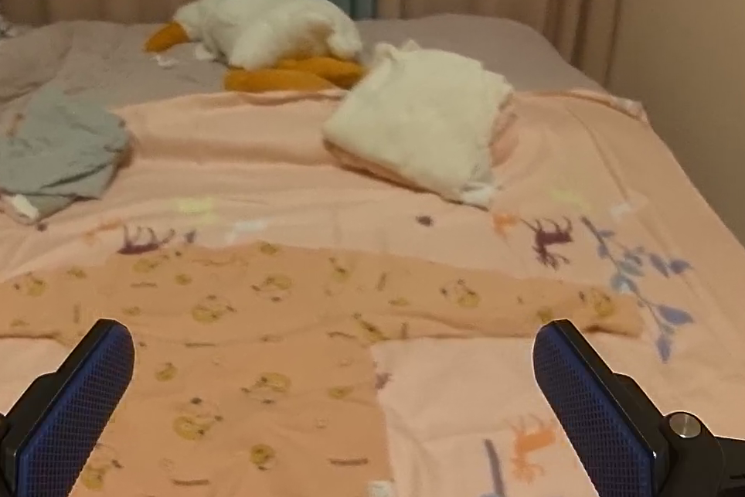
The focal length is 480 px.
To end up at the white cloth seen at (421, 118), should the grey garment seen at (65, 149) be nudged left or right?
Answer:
right
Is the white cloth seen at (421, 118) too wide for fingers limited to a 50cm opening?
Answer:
no
